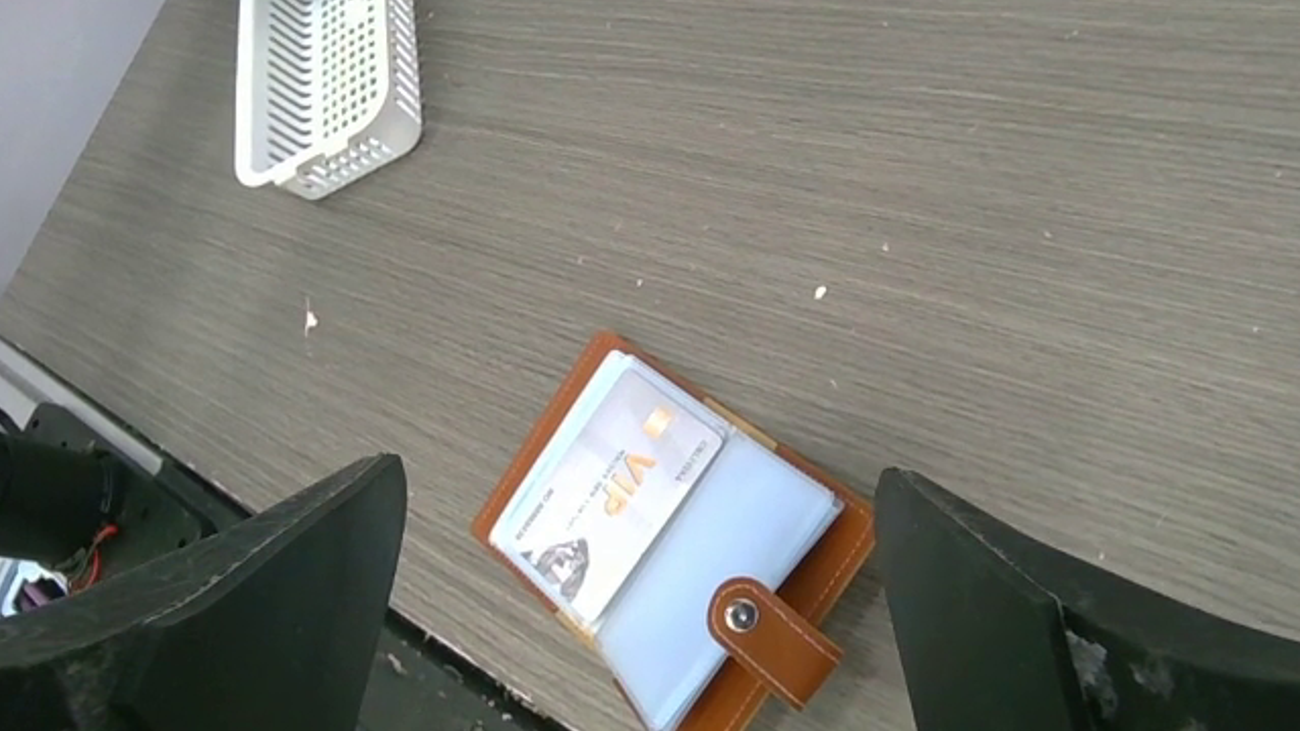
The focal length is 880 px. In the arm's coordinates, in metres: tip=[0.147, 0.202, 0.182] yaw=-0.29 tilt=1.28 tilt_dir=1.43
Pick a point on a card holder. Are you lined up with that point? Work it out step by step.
Card holder: pixel (784, 658)
Spot straight below the gripper: (880, 603)
Gap right in the picture ≈ -0.017 m
Gap up in the picture ≈ -0.020 m
Picture right, in the arm's axes = (cos(yaw), sin(yaw)) = (cos(-0.29), sin(-0.29)) = (0.958, -0.286)
Picture up, in the arm's axes = (-sin(yaw), cos(yaw)) = (0.286, 0.958)
Move = gap right × picture right + gap up × picture up = -0.017 × (0.958, -0.286) + (-0.020) × (0.286, 0.958) = (-0.022, -0.014) m
Goal = tip + move = (0.147, 0.202) + (-0.022, -0.014) = (0.125, 0.188) m
Length of the move = √((-0.022)² + (-0.014)²) = 0.026 m
Lined up (within 0.02 m)? 0.026 ≥ 0.02, so no
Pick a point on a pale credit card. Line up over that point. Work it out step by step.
Pale credit card: pixel (639, 455)
Spot straight below the gripper: (880, 603)
Gap right in the picture ≈ -0.084 m
Gap up in the picture ≈ 0.060 m
Picture right, in the arm's axes = (cos(yaw), sin(yaw)) = (cos(-0.29), sin(-0.29)) = (0.958, -0.286)
Picture up, in the arm's axes = (-sin(yaw), cos(yaw)) = (0.286, 0.958)
Move = gap right × picture right + gap up × picture up = -0.084 × (0.958, -0.286) + 0.060 × (0.286, 0.958) = (-0.063, 0.082) m
Goal = tip + move = (0.147, 0.202) + (-0.063, 0.082) = (0.084, 0.284) m
Length of the move = √((-0.063)² + 0.082²) = 0.103 m
Lined up already (within 0.02 m)? 0.103 ≥ 0.02, so no
